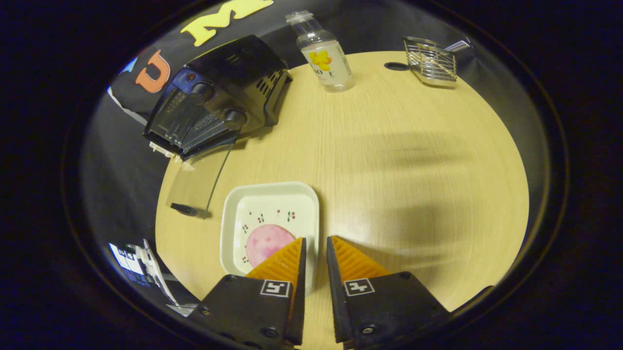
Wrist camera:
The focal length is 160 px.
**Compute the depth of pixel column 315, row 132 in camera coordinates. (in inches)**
8.4 inches.

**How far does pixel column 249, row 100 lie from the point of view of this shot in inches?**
7.6 inches.

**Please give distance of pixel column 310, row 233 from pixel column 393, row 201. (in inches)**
3.6 inches.

